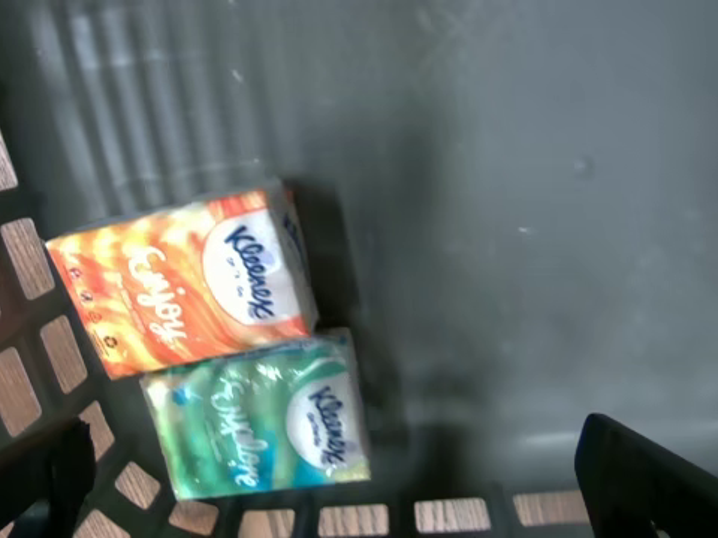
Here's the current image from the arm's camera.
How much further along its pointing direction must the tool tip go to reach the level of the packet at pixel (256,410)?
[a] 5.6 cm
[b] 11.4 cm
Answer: [a]
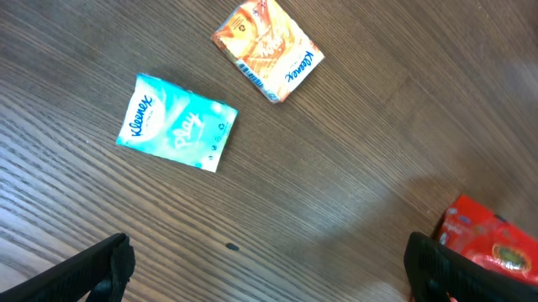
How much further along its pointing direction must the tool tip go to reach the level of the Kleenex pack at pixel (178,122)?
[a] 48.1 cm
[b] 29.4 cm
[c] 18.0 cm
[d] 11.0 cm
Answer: [d]
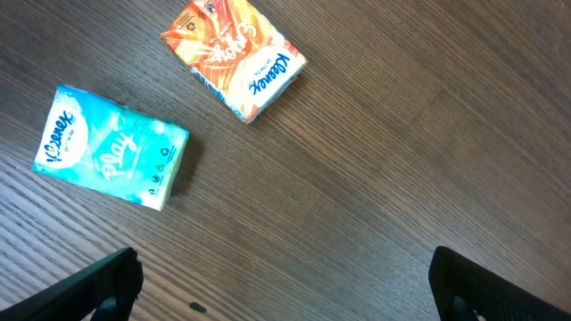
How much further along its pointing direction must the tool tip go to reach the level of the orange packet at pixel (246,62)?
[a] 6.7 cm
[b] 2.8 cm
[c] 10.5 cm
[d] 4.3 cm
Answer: [c]
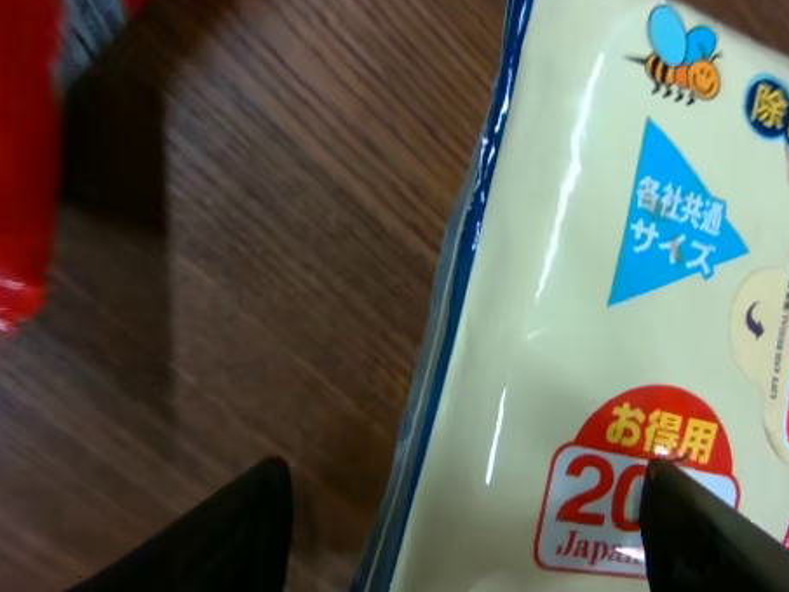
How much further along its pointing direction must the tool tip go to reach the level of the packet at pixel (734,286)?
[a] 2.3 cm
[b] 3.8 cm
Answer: [a]
